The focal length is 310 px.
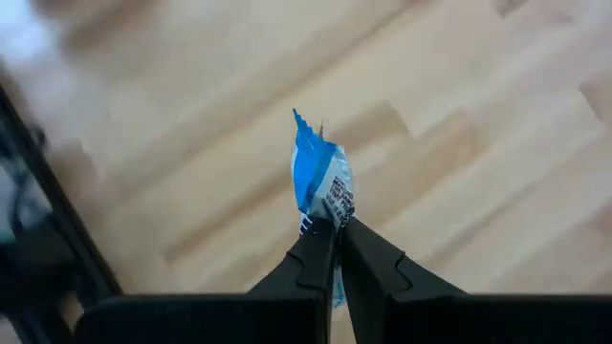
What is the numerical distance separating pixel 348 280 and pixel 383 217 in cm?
18.0

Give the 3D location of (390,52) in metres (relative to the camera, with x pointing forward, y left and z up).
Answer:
(0.275, -0.073, 0.110)

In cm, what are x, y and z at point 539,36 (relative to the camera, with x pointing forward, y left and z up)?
(27.2, -20.5, 12.3)

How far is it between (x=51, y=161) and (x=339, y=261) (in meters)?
0.306

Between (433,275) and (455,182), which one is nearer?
(433,275)

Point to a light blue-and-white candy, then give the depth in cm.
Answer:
[320, 172], 10.3 cm

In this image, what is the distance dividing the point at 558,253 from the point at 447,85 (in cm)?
16.8

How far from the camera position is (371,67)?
274mm

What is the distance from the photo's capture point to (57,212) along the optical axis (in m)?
0.252

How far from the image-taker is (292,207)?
0.265 m

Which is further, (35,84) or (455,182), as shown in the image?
(35,84)

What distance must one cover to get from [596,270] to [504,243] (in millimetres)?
76

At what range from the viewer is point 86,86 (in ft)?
0.926

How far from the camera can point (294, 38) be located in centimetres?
28.0

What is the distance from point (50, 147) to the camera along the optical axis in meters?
0.278

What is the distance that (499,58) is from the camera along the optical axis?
271 millimetres

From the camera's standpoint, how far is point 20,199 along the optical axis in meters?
0.247

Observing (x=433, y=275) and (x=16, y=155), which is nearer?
(x=433, y=275)
